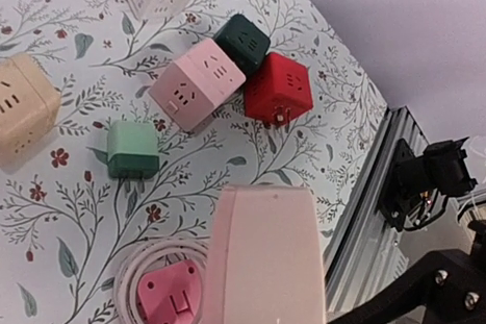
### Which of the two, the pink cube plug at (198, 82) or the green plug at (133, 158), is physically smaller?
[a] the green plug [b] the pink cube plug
a

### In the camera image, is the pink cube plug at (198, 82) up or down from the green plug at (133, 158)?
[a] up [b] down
a

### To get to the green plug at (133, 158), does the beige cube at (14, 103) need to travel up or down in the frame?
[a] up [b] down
b

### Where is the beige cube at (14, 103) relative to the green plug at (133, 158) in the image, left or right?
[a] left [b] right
a

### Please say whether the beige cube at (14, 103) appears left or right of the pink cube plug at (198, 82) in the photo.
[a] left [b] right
a

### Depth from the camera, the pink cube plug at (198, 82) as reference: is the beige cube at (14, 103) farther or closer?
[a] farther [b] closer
b

